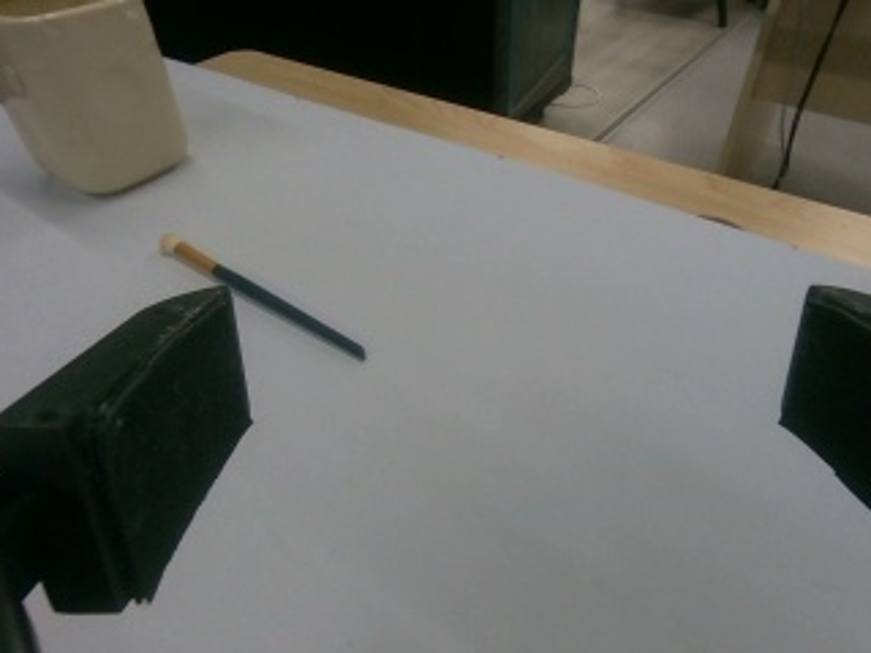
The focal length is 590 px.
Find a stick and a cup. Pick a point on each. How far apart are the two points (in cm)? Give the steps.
Stick: pixel (175, 248), depth ≈ 33.3 cm
Cup: pixel (66, 53), depth ≈ 32.1 cm
Gap in the image plane ≈ 11.9 cm
Depth gap = 33.3 − 32.1 = 1.2 cm
Distance = √(gap in the image plane² + depth gap²) = √(11.9² + 1.2²) = 12.0 cm
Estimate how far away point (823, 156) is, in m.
1.918
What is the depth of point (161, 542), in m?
0.071
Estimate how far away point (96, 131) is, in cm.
35.3
